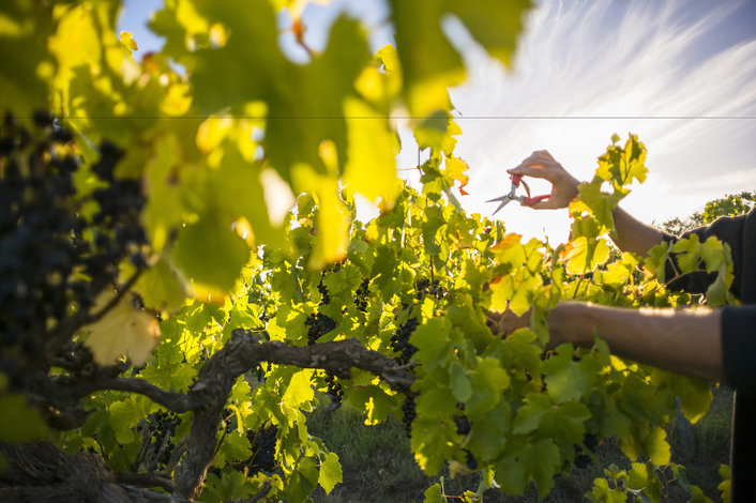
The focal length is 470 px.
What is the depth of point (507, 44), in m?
0.324
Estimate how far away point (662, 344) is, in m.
0.588
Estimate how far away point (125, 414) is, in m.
0.991
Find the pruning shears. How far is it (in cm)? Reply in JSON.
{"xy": [515, 197], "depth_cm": 107.9}
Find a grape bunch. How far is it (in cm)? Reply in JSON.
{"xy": [163, 435], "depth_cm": 119.9}
